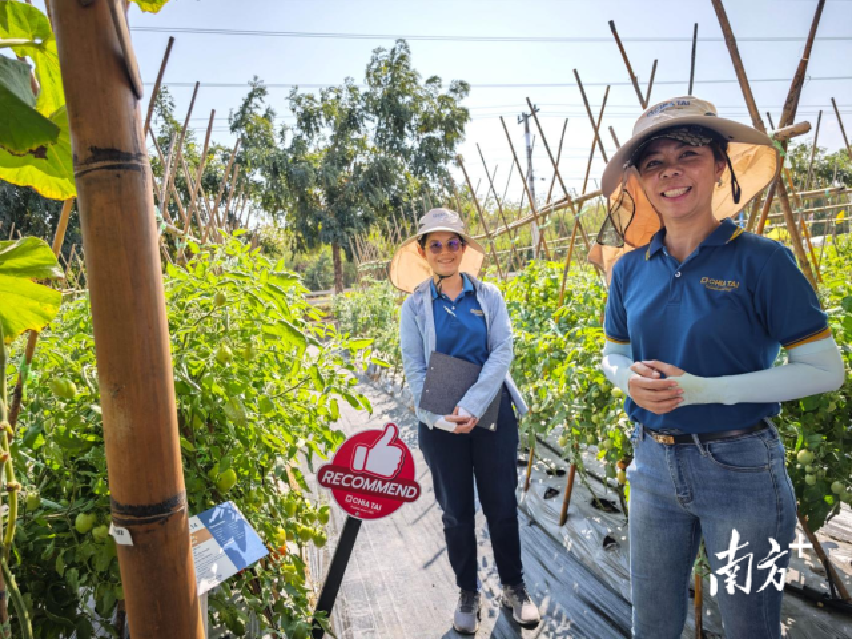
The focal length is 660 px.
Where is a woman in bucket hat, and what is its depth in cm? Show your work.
Location: (454, 437)
Opposite edges: (434, 209), (522, 625)
Size in pixels = sqrt((522 - 434)^2 + (625 - 209)^2) = 425 px
Actual size ≈ 158.8 cm
Distance = focal length * actual size / size in pixels = 660 * 158.8 / 425 = 246.6 cm
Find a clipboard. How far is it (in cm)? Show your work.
Location: (454, 388)
Opposite edges: (427, 368), (495, 418)
Size in pixels = sqrt((495 - 427)^2 + (418 - 368)^2) = 84 px
Actual size ≈ 30.7 cm
Distance = focal length * actual size / size in pixels = 660 * 30.7 / 84 = 241.2 cm
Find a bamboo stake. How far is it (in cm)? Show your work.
Location: (529, 196)
Opposite edges: (502, 116), (549, 258)
Size in pixels = sqrt((549 - 502)^2 + (258 - 116)^2) = 150 px
Actual size ≈ 96.2 cm
Distance = focal length * actual size / size in pixels = 660 * 96.2 / 150 = 423.3 cm
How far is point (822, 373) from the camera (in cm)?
148.2
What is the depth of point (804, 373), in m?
1.482
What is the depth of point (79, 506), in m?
1.588
